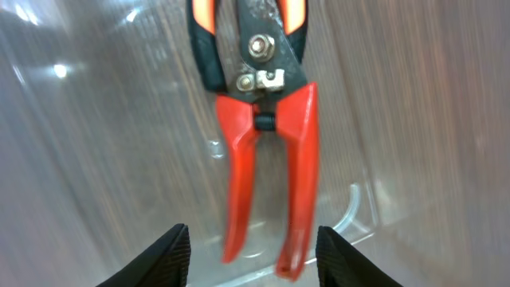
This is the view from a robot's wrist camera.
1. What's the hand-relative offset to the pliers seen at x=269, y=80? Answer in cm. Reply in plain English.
To bring the fingertips to the pliers seen at x=269, y=80, the gripper must move 1 cm to the right, 5 cm up and 5 cm forward.
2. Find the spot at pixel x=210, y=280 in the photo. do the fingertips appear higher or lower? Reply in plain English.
In the photo, the fingertips appear higher than the spot at pixel x=210, y=280.
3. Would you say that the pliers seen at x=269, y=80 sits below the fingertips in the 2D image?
No.
